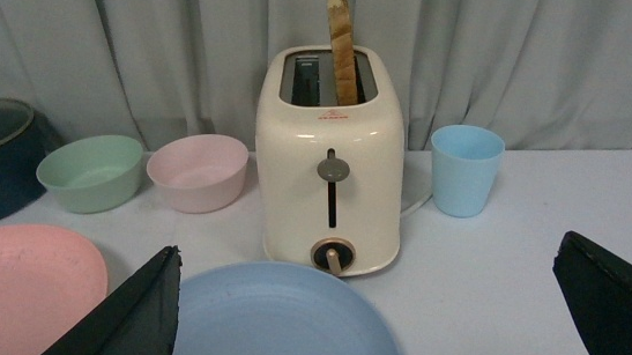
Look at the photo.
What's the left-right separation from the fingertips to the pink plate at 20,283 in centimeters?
left 28.5cm

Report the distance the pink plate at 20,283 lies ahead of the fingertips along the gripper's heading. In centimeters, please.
23.1cm

